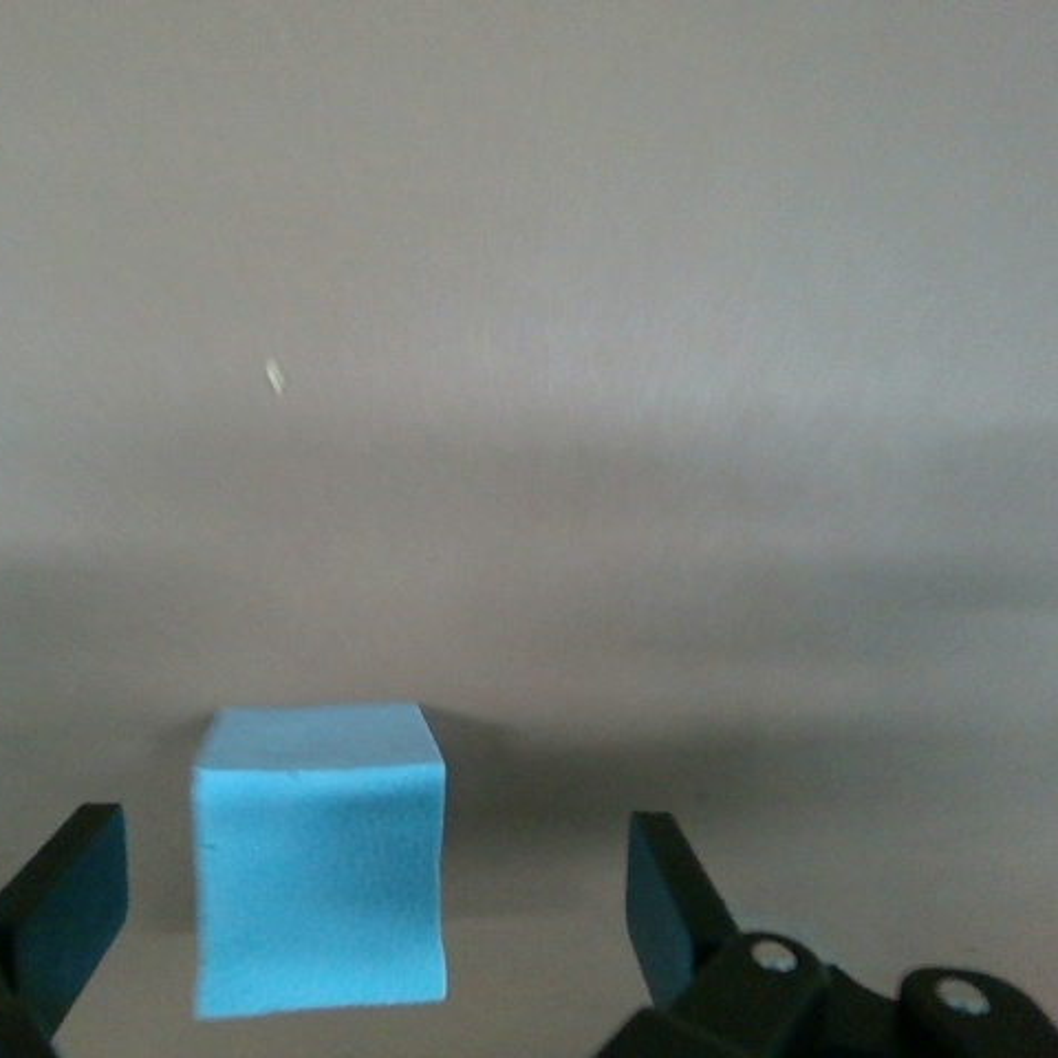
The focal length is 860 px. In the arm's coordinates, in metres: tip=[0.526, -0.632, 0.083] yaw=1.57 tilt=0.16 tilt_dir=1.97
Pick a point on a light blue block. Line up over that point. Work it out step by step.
Light blue block: pixel (316, 803)
Going straight down, the gripper lands at: (367, 811)
Error right in the image ~ -0.011 m
Error up in the image ~ 0.003 m
Image right, in the arm's axes = (cos(yaw), sin(yaw)) = (cos(1.57), sin(1.57)) = (0.001, 1.000)
Image up, in the arm's axes = (-sin(yaw), cos(yaw)) = (-1.000, 0.001)
Move = error right * image right + error up * image up = -0.011 * (0.001, 1.000) + 0.003 * (-1.000, 0.001) = (-0.003, -0.011) m
Target = tip + move = (0.526, -0.632) + (-0.003, -0.011) = (0.523, -0.643) m
Distance to move = sqrt((-0.003)**2 + (-0.011)**2) = 0.011 m
Lined up before the move (within 0.02 m)? 0.011 < 0.02, so yes
